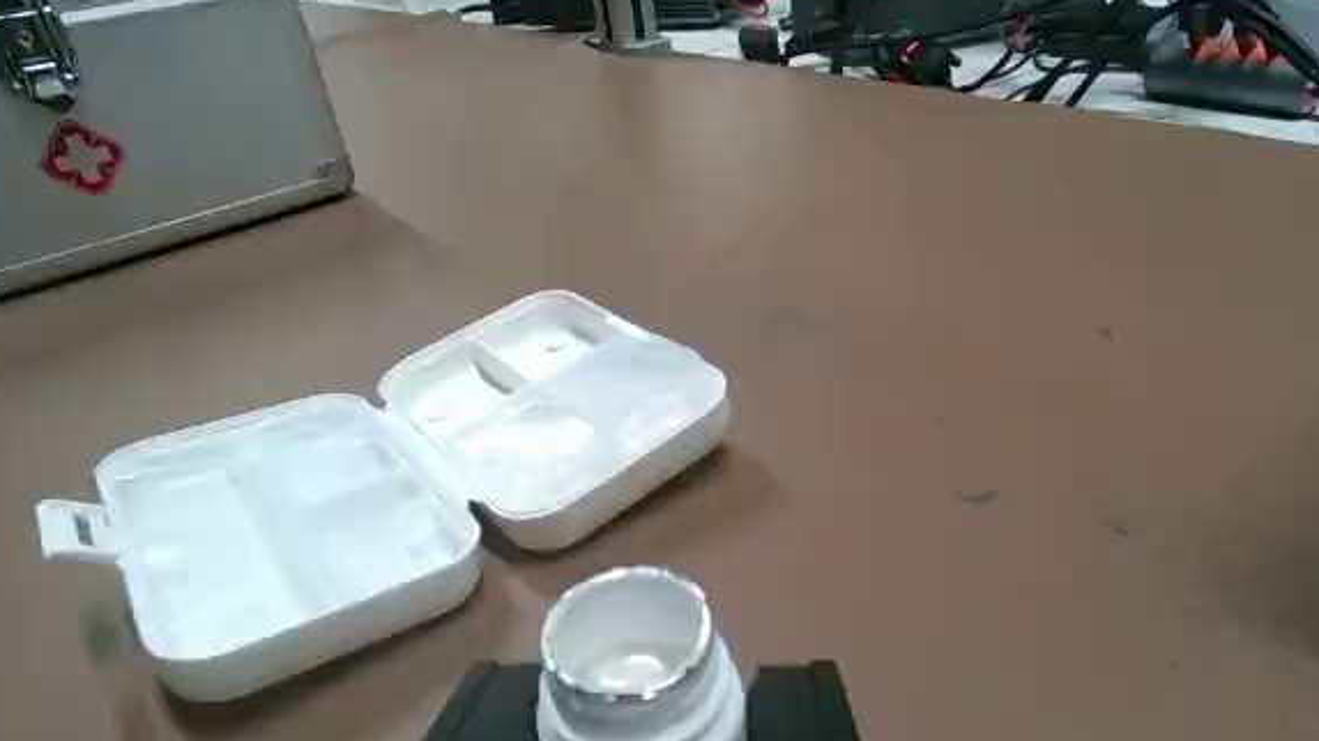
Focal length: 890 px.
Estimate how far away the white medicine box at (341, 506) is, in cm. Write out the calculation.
Real size ≈ 15.3 cm
Edge pixels: (128, 593), (704, 359)
Size in the image = √((704 − 128)² + (593 − 359)²) = 622 px
Depth = focal length × real size ÷ size in the image = 890 × 15.3 ÷ 622 = 21.9 cm
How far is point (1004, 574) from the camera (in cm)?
21.0
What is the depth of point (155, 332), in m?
0.382
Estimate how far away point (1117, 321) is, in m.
0.305
